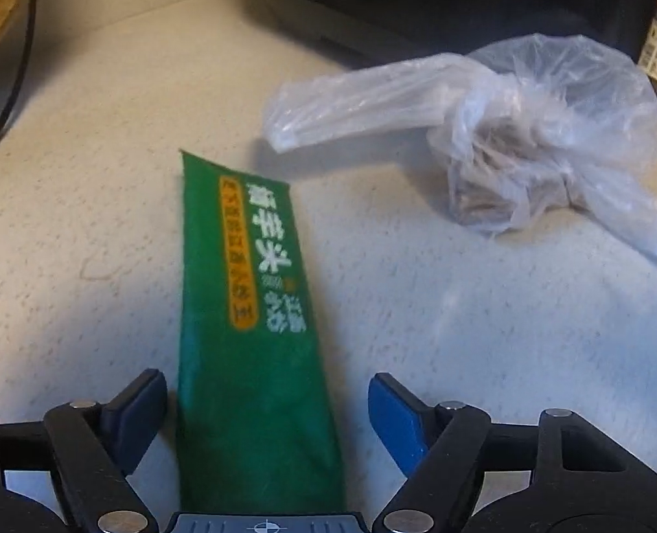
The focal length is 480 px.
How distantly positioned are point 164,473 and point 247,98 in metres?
0.232

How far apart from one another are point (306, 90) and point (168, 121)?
0.346 ft

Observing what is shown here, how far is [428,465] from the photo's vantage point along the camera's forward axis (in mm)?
78

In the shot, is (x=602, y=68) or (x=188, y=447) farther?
(x=602, y=68)

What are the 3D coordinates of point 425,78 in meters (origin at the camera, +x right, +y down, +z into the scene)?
(0.047, -0.088, 0.213)

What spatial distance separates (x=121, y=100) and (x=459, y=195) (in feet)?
0.710

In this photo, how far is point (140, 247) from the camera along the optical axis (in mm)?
203

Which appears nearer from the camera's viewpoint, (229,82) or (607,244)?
(607,244)

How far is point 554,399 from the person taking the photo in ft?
0.584

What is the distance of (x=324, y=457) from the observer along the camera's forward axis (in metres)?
0.147

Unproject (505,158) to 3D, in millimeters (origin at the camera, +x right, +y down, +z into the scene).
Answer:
(88, -52, 225)

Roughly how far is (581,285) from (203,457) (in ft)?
0.634

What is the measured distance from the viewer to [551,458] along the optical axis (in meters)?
0.075

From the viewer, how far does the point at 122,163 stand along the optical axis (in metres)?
0.240

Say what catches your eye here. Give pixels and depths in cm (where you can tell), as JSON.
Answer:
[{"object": "knotted clear plastic bag", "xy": [523, 136]}, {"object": "long green wrapper", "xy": [251, 317], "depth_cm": 17.3}, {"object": "pale counter", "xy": [17, 291], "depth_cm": 17.8}]

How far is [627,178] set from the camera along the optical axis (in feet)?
0.779

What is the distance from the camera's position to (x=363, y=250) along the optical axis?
21.8 cm

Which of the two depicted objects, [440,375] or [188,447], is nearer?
[188,447]
